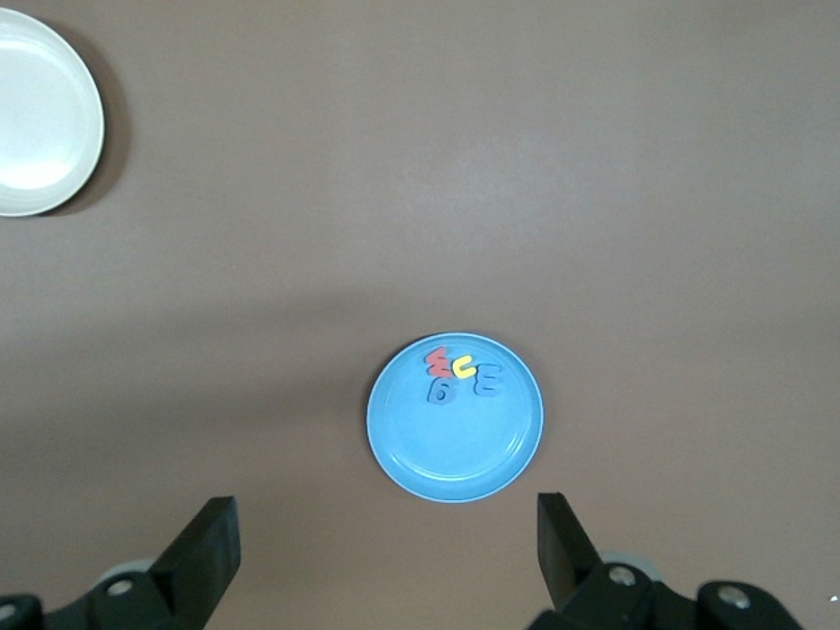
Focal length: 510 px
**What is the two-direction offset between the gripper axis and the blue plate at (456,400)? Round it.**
right: 5 centimeters, down: 8 centimeters

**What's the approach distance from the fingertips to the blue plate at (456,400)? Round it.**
41 centimeters

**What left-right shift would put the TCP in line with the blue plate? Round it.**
right: 5 centimeters

